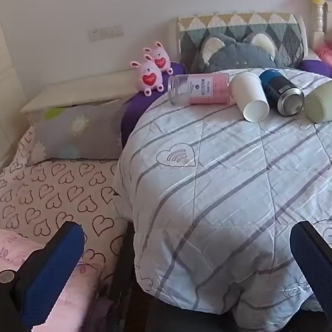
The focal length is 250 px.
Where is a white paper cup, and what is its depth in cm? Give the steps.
Position in the image: (250, 96)
Opposite edges: (234, 102), (264, 92)
Apparent size = √((264 − 234)² + (102 − 92)²) = 32 px
True size ≈ 6.2 cm
Depth = focal length × true size ÷ apparent size = 250 × 6.2 ÷ 32 = 48.4 cm
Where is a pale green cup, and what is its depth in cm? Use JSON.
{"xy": [330, 99], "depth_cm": 40.9}
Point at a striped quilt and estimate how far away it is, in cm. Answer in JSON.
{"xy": [252, 177], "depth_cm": 35.9}
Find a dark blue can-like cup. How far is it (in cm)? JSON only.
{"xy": [282, 92], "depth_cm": 45.3}
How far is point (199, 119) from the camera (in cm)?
50.7
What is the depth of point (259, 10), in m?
1.252
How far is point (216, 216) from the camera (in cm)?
31.8
